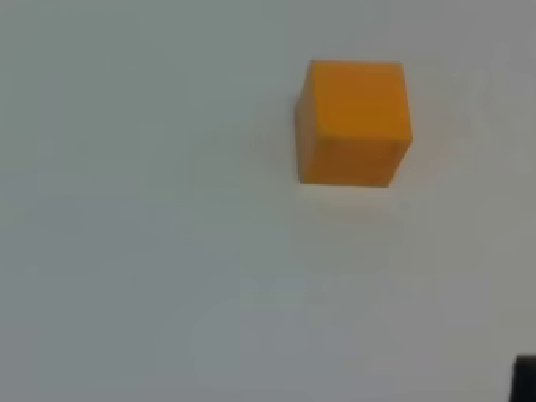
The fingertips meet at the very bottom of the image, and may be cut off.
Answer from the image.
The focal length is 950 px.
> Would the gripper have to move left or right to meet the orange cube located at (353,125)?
It's right for the orange cube located at (353,125).
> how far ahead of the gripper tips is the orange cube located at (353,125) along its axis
Approx. 0.239 m.
